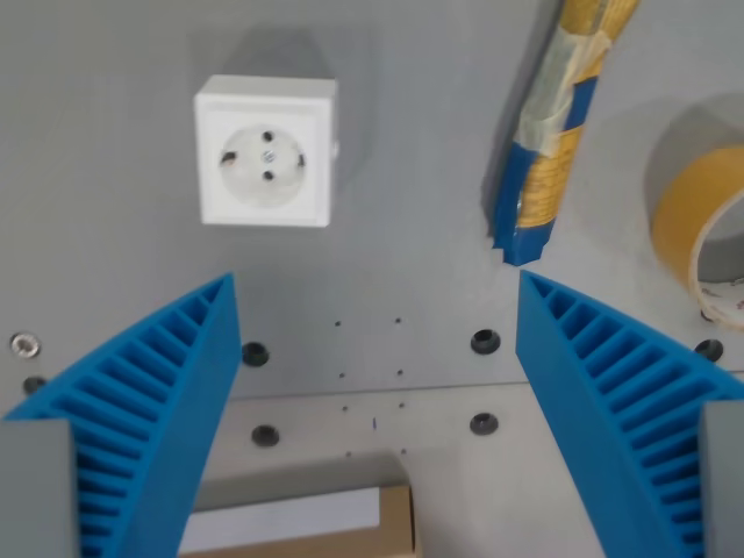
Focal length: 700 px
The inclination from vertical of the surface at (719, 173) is 2°.
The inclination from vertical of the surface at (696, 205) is 0°.
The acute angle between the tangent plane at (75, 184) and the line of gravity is 90°.
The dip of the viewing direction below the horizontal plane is 65°.
